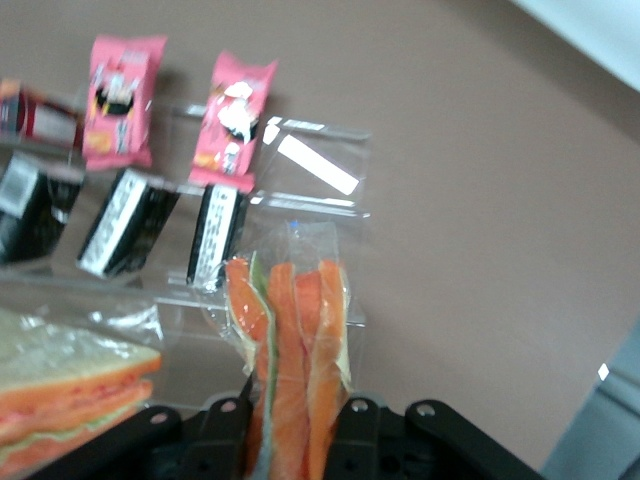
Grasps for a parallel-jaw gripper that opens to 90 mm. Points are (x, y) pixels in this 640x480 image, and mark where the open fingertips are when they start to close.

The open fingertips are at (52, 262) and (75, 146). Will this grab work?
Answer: No

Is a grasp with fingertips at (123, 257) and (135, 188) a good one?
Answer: No

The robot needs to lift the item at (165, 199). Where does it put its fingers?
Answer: [[114, 279], [144, 165]]

